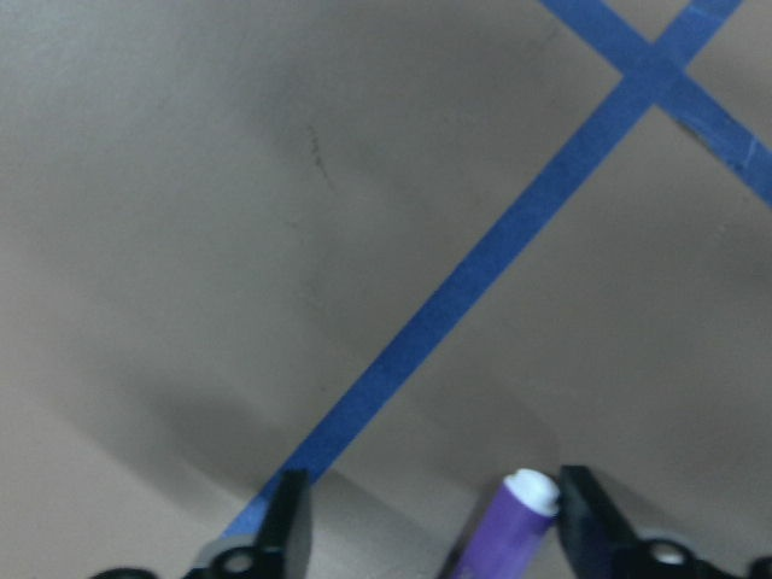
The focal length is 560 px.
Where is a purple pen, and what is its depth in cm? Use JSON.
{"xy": [502, 545], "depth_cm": 14.3}
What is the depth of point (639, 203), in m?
0.14
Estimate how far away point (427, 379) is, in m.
0.15
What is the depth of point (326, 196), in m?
0.14
